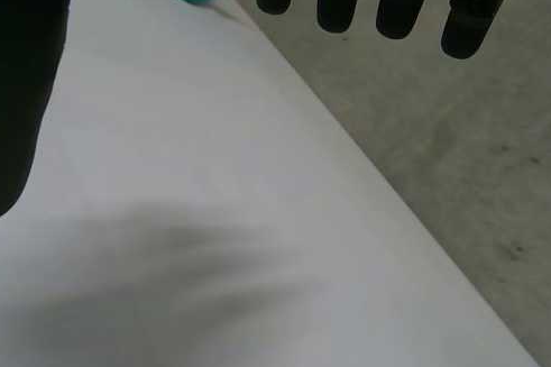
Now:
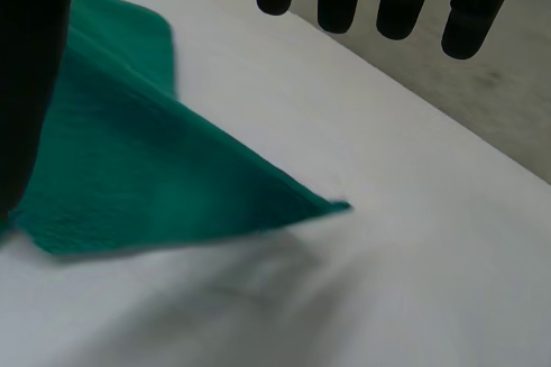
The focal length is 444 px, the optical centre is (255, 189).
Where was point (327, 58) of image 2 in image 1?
[365, 177]
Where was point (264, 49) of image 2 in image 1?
[314, 149]
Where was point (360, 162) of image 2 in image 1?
[389, 298]
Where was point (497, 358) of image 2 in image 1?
out of view
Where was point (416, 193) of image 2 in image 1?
[437, 351]
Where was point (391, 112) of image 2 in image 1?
[416, 252]
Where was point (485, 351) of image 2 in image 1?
out of view
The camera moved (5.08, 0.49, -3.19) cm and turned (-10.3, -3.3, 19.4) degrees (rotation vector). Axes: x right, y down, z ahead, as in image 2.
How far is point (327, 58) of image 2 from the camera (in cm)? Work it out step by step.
In image 1: (365, 177)
Lens distortion: small
Without the rotation = (365, 177) rotated by (10.3, 3.3, -19.4) degrees = (371, 54)
Parallax in x = 371 − 327 = 44 px
Pixels from centre = 371 − 255 = 116 px
Depth = (focal length × move right − pixels from centre × move ahead) ÷ parallax = (444 × 5.08 − 116 × (-3.19)) ÷ 44 = (2255.52 − (-370.04)) ÷ 44 = 2625.56 ÷ 44 = 59.7 cm
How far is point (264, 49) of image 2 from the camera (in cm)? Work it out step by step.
In image 1: (314, 149)
Lens distortion: small
Without the rotation = (314, 149) rotated by (10.3, 3.3, -19.4) degrees = (311, 44)
Parallax in x = 311 − 264 = 47 px
Pixels from centre = 311 − 255 = 56 px
Depth = (focal length × move right − pixels from centre × move ahead) ÷ parallax = (444 × 5.08 − 56 × (-3.19)) ÷ 47 = (2255.52 − (-178.64)) ÷ 47 = 2434.16 ÷ 47 = 51.8 cm
